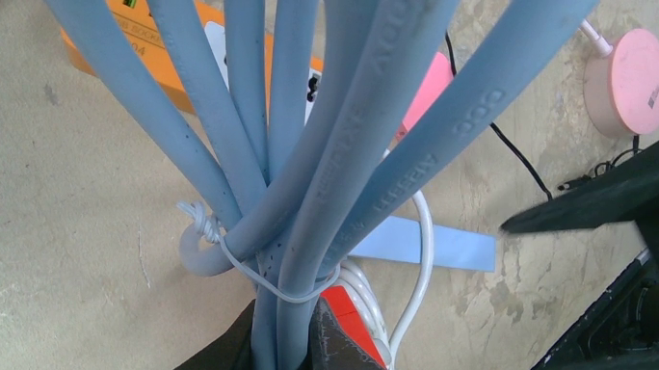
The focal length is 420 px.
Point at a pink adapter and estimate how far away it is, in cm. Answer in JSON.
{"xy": [626, 91], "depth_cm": 39.1}
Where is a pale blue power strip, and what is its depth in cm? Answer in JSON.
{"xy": [464, 248], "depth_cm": 33.6}
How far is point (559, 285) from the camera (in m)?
0.401
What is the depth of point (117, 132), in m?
0.229
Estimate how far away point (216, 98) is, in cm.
8.1
